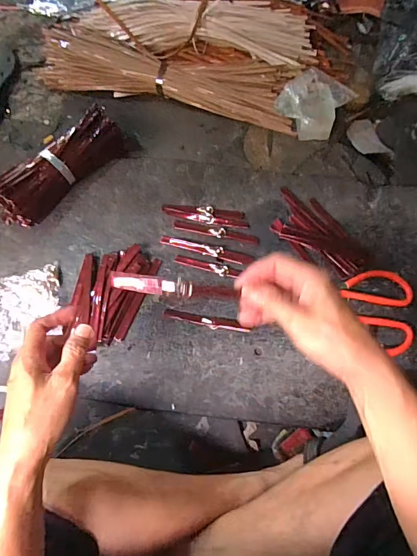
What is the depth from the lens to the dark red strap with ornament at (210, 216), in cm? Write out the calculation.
Edges: (161, 208), (246, 221)
Physical span across the line of sight ~ 14.9 cm
Span in pixels = sqrt((246 - 161)**2 + (221 - 208)**2) = 86 px
Focal length ~ 390 px
Depth = focal length * physical span / span in pixels = 390 * 14.9 / 86 = 67.6 cm
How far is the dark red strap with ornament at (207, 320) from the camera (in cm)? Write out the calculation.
Edges: (163, 314), (249, 328)
Physical span across the line of sight ~ 13.6 cm
Span in pixels = sqrt((249 - 163)**2 + (328 - 314)**2) = 87 px
Depth = focal length * physical span / span in pixels = 390 * 13.6 / 87 = 61.0 cm
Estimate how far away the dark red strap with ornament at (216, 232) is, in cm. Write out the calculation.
Edges: (173, 225), (259, 239)
Physical span across the line of sight ~ 14.8 cm
Span in pixels = sqrt((259 - 173)**2 + (239 - 225)**2) = 87 px
Depth = focal length * physical span / span in pixels = 390 * 14.8 / 87 = 66.3 cm
